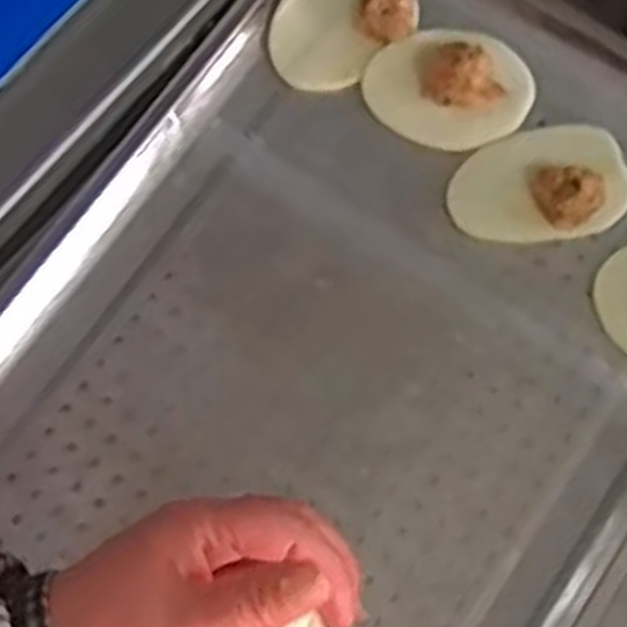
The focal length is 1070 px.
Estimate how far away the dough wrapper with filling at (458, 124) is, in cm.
68.1
